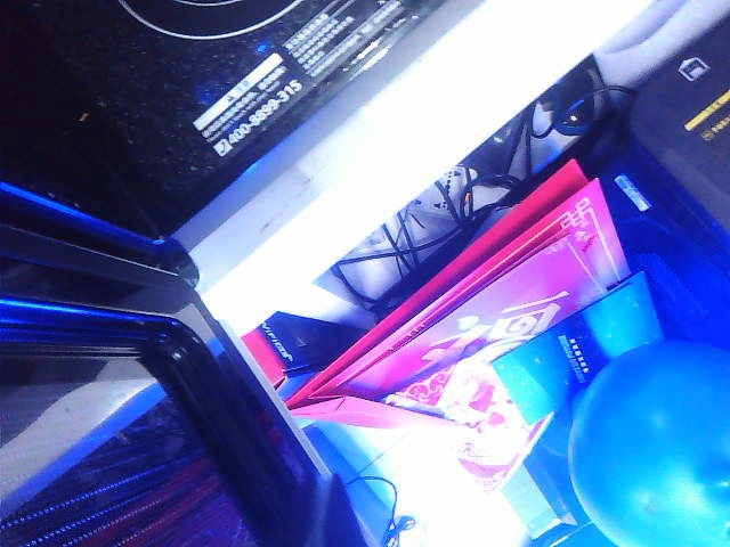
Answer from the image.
Depth to the spot at pixel column 406, row 97, please. In millimetres, please. Roughly is fine. Digits only.
332
The spot at pixel column 32, row 263 vs the spot at pixel column 286, row 377: is the first one nearer the camera?
Yes
Tell me by how much the spot at pixel column 543, row 396 is farther from the camera than the spot at pixel column 478, row 263. In millimetres, please. Roughly is fine. Digits only.
201
Depth reading at the spot at pixel column 212, row 79? In millimetres, please. Roughly is fine. Digits only.
299
In this picture, how far from the camera is the spot at pixel column 253, row 333? In millimetres, please. Roughly is fine. Digits only.
471
How far is the spot at pixel column 543, row 396 from the spot at pixel column 32, row 263? In millimetres, please. Roughly is fine. Digits only.
670
Can you estimate how far the spot at pixel column 478, row 263 is from the spot at pixel column 253, row 333? In millimetres, please. Roughly is fine. Digits only.
233
